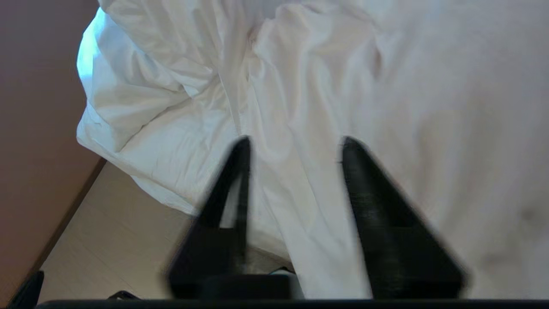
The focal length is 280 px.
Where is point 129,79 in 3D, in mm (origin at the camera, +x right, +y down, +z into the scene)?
(-345, -180, 652)

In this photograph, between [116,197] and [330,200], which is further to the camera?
[116,197]

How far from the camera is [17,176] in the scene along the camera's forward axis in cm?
145.7

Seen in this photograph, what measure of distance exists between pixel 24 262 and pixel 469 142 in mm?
2168

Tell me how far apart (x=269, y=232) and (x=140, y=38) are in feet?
1.437

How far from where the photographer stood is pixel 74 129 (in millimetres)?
1611

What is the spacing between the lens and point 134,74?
65.1 centimetres

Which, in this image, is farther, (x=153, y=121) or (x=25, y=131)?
(x=25, y=131)

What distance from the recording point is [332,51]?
0.354 meters

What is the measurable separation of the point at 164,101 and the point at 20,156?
1.314 metres

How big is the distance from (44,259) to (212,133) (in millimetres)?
1829

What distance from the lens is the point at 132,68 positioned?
25.65 inches

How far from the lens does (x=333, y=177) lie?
12.47 inches

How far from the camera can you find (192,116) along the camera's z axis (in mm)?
694

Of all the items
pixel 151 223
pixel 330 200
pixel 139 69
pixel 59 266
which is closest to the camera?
pixel 330 200

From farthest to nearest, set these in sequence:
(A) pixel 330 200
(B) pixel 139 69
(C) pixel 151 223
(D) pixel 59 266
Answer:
1. (D) pixel 59 266
2. (C) pixel 151 223
3. (B) pixel 139 69
4. (A) pixel 330 200

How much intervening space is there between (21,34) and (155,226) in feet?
3.761

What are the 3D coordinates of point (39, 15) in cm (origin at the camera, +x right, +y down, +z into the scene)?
(-118.9, -70.6, 139.3)

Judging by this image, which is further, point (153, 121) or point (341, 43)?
point (153, 121)

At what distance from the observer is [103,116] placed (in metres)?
0.728

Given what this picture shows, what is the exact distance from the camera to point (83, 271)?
1543mm

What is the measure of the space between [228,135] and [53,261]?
5.954 feet

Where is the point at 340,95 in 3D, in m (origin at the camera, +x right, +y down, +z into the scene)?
(0.079, -0.073, 0.335)
